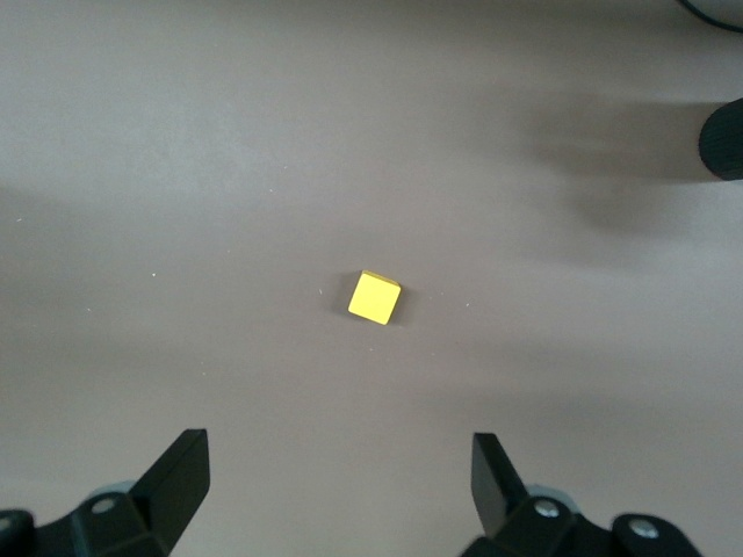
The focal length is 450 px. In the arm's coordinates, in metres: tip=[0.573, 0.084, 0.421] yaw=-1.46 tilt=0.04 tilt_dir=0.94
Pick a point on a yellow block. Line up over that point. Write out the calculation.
Yellow block: at (375, 295)
Spot straight below the gripper: (372, 302)
Error right in the image: about 0.004 m
Error up in the image: about 0.009 m
Image right, in the arm's axes = (cos(yaw), sin(yaw)) = (cos(-1.46), sin(-1.46)) = (0.111, -0.994)
Image up, in the arm's axes = (-sin(yaw), cos(yaw)) = (0.994, 0.111)
Move = error right * image right + error up * image up = 0.004 * (0.111, -0.994) + 0.009 * (0.994, 0.111) = (0.009, -0.003) m
New position = tip + move = (0.573, 0.084) + (0.009, -0.003) = (0.582, 0.081) m
Distance to move = sqrt(0.009^2 + (-0.003)^2) = 0.009 m
Lined up already (within 0.02 m)? 0.009 < 0.02, so yes
